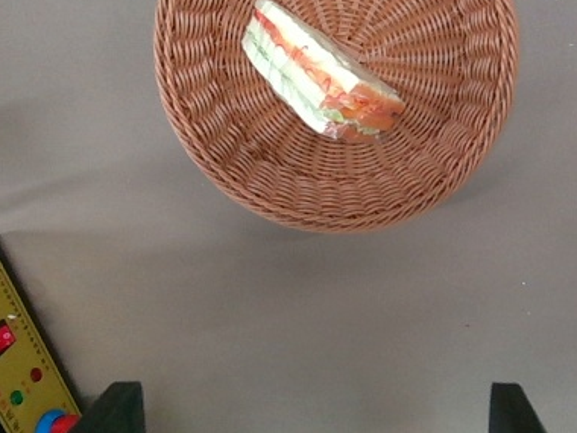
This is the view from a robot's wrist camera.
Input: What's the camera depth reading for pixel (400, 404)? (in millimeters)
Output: 645
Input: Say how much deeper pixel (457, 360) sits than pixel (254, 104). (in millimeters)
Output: 83
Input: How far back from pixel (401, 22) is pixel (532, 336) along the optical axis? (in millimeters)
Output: 105
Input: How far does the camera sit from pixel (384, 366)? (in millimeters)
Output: 631
